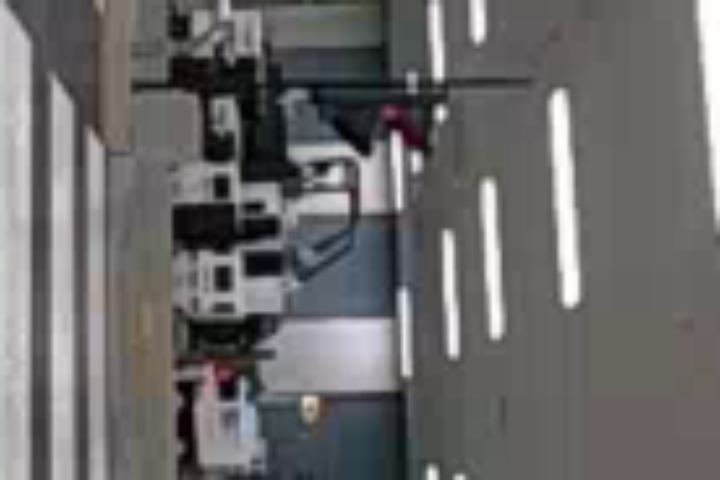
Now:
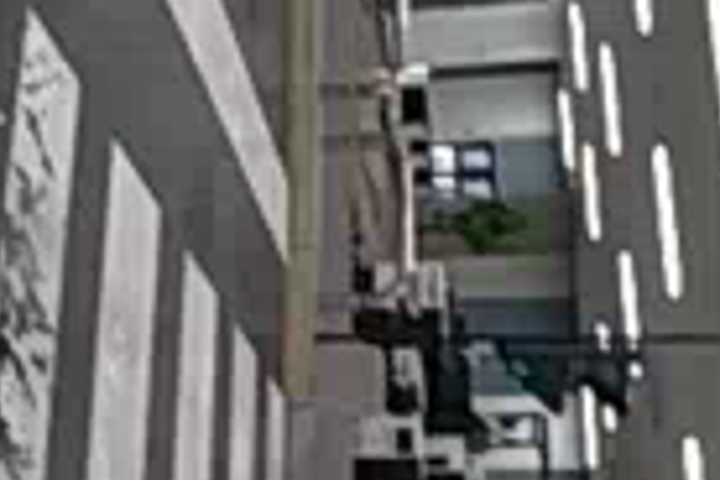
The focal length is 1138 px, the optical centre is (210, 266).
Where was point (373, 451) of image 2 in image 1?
[191, 198]
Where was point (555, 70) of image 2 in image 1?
out of view
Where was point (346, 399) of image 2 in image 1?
[165, 147]
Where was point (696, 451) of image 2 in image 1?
[492, 190]
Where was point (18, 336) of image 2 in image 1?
out of view
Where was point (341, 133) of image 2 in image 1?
out of view
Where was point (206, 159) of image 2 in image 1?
out of view
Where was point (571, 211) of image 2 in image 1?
out of view
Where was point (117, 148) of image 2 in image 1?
out of view
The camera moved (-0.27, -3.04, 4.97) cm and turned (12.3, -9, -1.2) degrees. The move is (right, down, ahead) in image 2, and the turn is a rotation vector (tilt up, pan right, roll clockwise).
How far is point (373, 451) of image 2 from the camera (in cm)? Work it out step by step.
In image 1: (191, 198)
Lens distortion: small
With the camera's turn undone = (191, 198) rotated by (-12.3, 9, 1.2) degrees = (371, 446)
Disparity in y = 446 − 451 = -5 px, too small to triangulate
Estimated depth ≈ 925.2 cm
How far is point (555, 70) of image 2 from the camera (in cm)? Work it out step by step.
In image 1: out of view, so can't triangulate
Estimated depth ≈ 1225.6 cm
